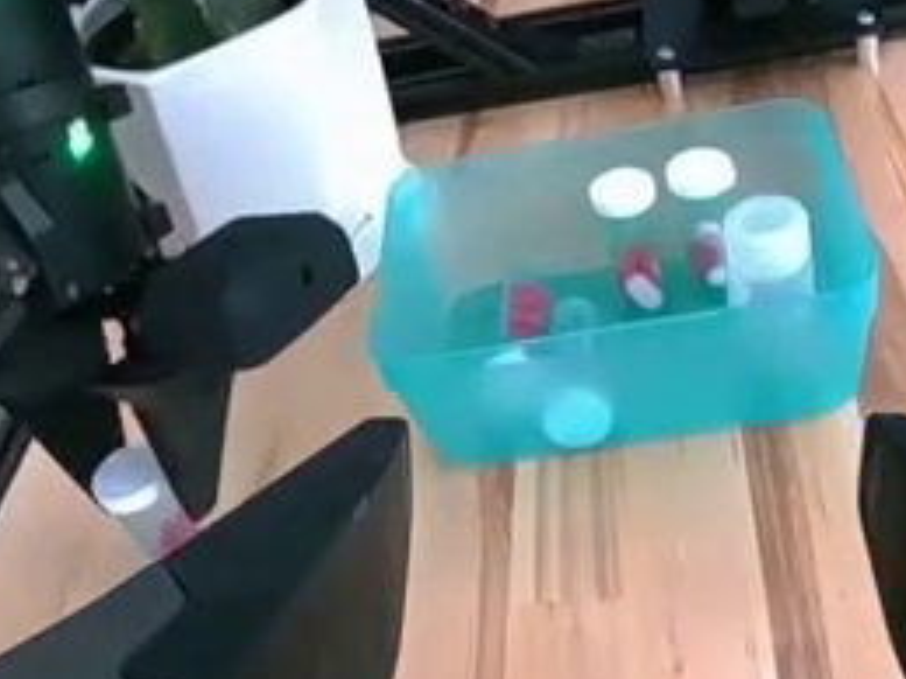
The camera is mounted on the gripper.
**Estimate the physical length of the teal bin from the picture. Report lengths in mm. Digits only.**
184

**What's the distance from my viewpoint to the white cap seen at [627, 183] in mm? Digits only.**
462

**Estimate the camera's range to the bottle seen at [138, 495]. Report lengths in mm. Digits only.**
383

